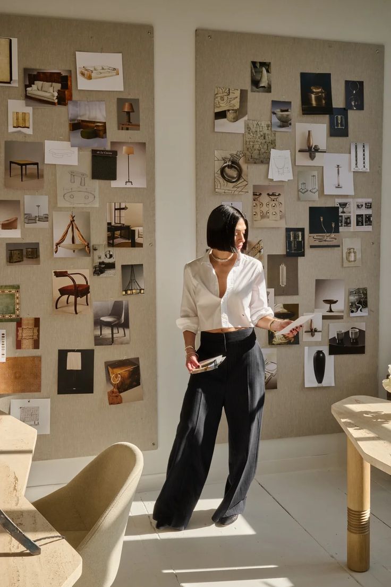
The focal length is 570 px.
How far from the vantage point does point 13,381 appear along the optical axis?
10.4ft

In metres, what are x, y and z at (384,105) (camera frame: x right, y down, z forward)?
(1.22, -1.21, 3.64)

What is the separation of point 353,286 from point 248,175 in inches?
39.1

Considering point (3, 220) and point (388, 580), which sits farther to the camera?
point (3, 220)

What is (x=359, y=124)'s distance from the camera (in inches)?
142

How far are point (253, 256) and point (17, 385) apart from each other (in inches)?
62.1

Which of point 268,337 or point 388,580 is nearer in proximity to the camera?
point 388,580

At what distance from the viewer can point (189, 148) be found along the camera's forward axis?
11.0 feet

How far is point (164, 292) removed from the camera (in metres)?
3.37

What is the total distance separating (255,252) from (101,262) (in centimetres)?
94

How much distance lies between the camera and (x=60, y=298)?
3199 millimetres

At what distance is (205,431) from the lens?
9.56ft

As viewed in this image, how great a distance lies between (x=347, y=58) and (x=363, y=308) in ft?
5.20

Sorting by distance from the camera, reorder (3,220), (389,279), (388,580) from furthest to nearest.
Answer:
1. (389,279)
2. (3,220)
3. (388,580)

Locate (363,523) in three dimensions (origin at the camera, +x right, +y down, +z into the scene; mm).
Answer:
(750, 1027, 2527)

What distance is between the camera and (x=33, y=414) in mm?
3209

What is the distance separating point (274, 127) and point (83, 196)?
4.05 ft

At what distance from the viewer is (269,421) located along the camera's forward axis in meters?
3.61

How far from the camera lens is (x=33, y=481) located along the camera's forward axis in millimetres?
3246

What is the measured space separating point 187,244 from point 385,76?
169cm

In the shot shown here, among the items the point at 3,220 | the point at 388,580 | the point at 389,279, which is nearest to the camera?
the point at 388,580

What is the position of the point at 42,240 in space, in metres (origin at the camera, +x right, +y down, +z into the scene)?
(-0.85, -0.30, 3.16)

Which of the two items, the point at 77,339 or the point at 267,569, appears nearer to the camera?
the point at 267,569
